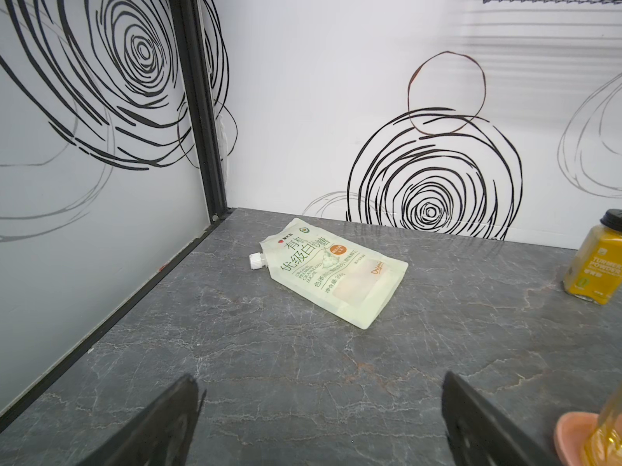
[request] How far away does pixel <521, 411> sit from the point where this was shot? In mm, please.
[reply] Roughly 211 mm.
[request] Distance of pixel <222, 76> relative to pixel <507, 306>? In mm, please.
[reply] Somewhere around 567 mm.
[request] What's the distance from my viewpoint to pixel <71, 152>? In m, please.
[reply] Roughly 0.298 m.
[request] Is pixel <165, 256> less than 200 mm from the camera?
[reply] no
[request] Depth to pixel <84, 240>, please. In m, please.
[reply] That's 0.320 m.
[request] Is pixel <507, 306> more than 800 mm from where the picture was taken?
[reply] no
